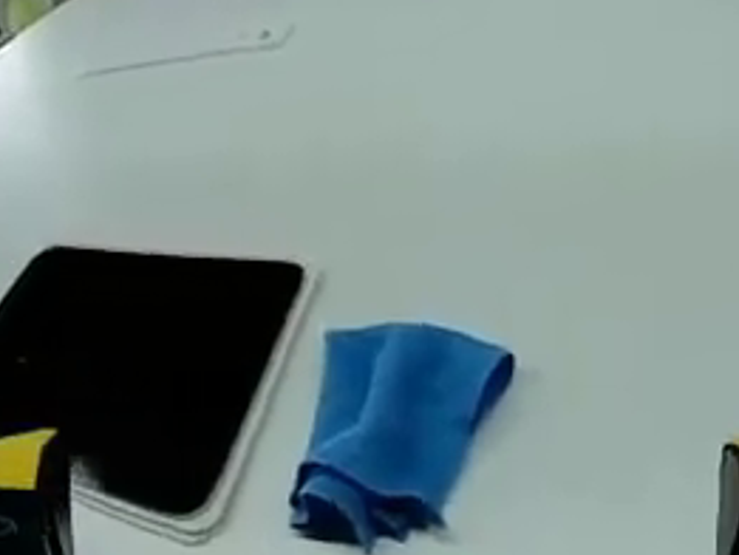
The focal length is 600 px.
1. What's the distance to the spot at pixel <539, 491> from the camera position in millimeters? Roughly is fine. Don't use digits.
Two hundred thirty-two millimetres.
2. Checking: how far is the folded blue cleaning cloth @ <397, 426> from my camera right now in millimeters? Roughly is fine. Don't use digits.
Two hundred thirty-eight millimetres.
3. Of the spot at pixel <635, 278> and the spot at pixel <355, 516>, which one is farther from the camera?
The spot at pixel <635, 278>.
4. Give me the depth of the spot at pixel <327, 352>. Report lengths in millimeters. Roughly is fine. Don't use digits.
Two hundred ninety-one millimetres.
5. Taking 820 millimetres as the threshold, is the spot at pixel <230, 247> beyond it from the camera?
No.
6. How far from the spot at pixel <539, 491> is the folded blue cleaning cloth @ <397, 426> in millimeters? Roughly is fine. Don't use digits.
Sixty-six millimetres.
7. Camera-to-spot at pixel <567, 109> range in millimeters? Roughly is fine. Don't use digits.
Four hundred eleven millimetres.
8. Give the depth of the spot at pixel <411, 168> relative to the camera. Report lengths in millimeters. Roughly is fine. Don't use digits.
Three hundred ninety-five millimetres.
